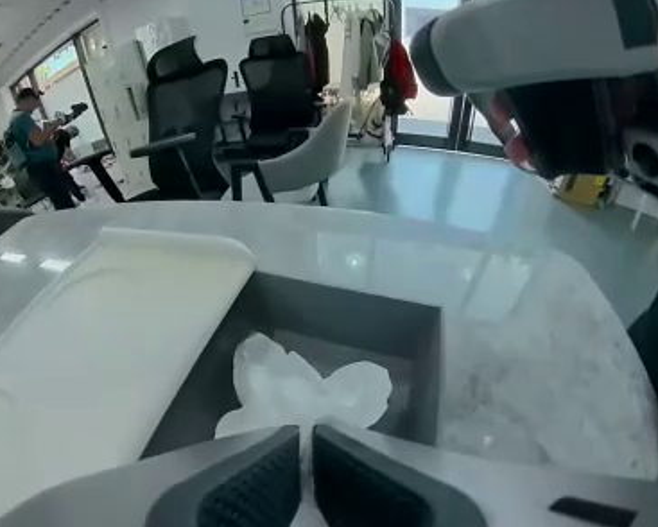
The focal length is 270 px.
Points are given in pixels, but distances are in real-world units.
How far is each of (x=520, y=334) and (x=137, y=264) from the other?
28.9 centimetres

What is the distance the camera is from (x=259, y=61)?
174.8cm

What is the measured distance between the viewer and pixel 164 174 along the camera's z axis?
1136mm

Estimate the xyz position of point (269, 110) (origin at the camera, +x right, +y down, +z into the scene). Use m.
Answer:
(-0.421, -1.160, 1.885)

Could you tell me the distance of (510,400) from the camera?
15.1 cm

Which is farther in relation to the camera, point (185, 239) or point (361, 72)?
point (361, 72)

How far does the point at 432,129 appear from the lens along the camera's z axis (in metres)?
2.750

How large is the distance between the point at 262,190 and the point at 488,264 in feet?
2.616

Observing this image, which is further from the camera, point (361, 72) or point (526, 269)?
point (361, 72)

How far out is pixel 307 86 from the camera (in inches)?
73.06

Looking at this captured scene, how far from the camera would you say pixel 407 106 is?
2361 millimetres

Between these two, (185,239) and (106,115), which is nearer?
(185,239)

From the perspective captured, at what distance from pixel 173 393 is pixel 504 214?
241.0 centimetres

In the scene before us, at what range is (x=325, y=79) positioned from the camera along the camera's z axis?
7.985 ft

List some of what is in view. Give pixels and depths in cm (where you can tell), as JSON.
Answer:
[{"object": "crumpled white paper wad", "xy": [305, 384]}, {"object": "open dark grey box", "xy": [346, 307], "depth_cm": 15.9}]

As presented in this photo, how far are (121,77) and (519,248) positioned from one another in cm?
376.8

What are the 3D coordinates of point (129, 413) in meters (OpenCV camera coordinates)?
(-0.080, 0.059, 0.082)

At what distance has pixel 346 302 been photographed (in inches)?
6.16
